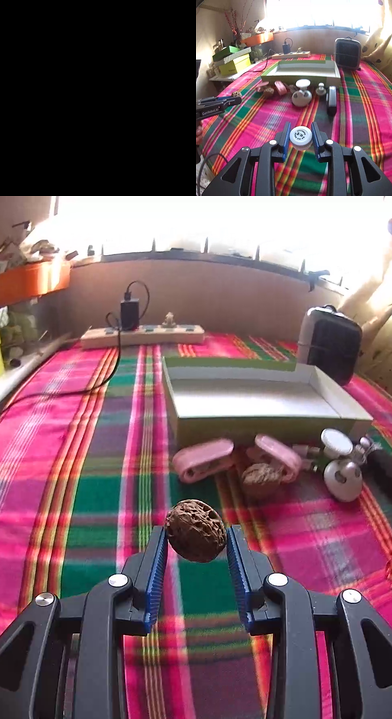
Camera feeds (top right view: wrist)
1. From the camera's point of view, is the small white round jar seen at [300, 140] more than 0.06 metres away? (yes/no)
yes
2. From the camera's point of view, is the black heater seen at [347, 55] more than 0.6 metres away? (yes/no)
no
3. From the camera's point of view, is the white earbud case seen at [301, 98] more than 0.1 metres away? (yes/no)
yes
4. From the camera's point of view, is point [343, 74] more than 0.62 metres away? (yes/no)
no
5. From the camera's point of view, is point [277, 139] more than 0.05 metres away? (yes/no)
yes
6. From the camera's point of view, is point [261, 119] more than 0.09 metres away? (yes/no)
yes
